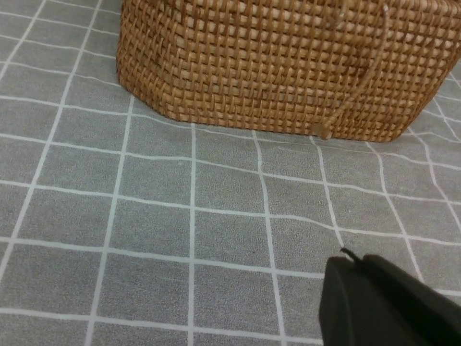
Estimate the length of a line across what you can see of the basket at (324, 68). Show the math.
True size ≈ 24.9 cm
Edges: (117, 70), (450, 70)
Size in pixels = 450 - 117 = 333 px
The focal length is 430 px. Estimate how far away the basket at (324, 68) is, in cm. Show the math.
Distance = focal length × true size / size in pixels = 430 × 24.9 / 333 = 32.2 cm
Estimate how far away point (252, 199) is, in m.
0.290
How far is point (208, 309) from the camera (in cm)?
22.9
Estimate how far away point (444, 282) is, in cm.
27.4
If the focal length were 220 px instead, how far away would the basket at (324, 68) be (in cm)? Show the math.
Distance = focal length × true size / size in pixels = 220 × 24.9 / 333 = 16.5 cm
